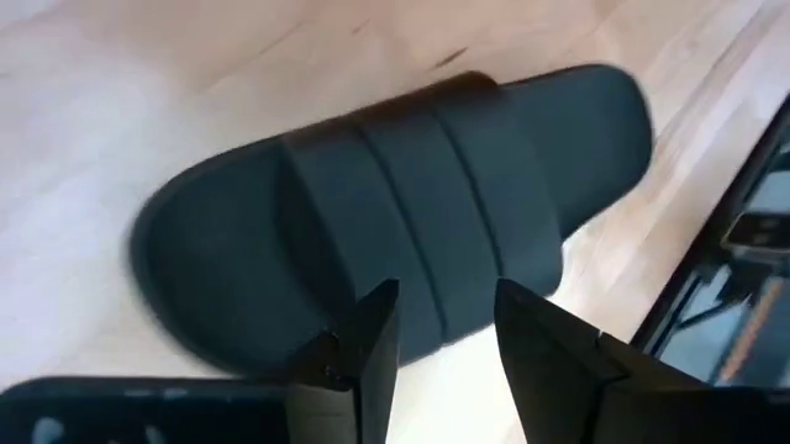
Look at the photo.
How big is the gap between the gripper tips and the black slide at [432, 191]? (Unit: inches) ~1.6 inches
